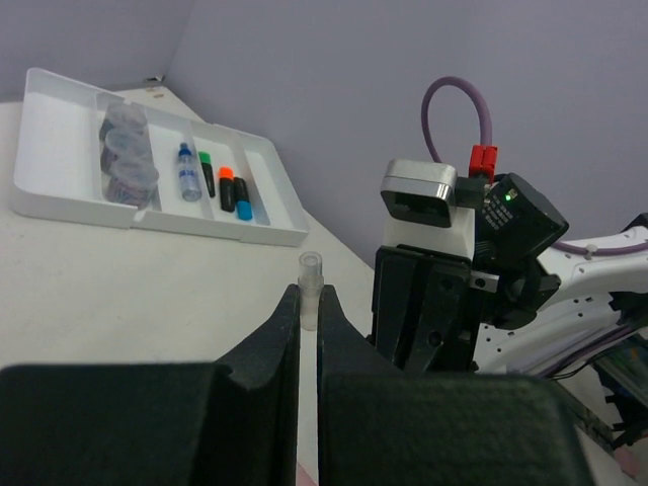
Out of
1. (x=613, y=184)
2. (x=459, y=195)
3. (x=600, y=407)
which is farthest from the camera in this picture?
(x=600, y=407)

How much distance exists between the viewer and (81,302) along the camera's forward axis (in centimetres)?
44.6

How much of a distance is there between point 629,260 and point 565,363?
0.446m

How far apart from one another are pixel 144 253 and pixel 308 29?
0.510 meters

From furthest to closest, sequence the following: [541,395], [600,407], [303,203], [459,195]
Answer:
1. [600,407]
2. [303,203]
3. [459,195]
4. [541,395]

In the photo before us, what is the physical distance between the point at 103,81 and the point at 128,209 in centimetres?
38.6

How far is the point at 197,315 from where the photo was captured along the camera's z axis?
0.522 m

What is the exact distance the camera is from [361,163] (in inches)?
31.64

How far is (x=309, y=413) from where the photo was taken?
0.526 m

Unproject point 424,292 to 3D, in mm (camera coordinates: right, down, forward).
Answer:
(59, 29, 247)

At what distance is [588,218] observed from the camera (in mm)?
687

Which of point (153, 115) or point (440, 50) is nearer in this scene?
point (440, 50)

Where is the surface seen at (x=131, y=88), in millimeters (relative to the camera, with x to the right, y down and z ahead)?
(-405, -320, 796)

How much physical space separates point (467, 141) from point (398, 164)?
54.2 centimetres

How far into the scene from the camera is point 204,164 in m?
0.714

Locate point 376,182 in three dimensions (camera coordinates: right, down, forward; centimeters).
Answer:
(9.4, -12.9, 80.9)

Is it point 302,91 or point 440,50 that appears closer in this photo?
point 440,50

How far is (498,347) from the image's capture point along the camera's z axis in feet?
1.700

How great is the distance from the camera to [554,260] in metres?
0.389

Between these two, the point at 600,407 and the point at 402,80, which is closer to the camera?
the point at 402,80

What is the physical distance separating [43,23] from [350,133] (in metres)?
0.520

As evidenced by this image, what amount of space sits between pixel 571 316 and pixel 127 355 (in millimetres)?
537

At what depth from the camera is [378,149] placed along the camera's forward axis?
2.558ft
